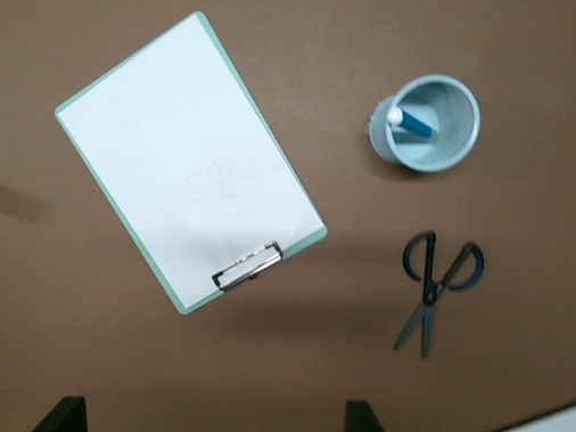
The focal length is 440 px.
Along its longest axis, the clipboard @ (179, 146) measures 0.307 meters.
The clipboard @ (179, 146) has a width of 0.219 meters.
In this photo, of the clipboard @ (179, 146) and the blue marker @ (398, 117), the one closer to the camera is the blue marker.
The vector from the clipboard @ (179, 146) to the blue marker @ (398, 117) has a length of 0.264 meters.
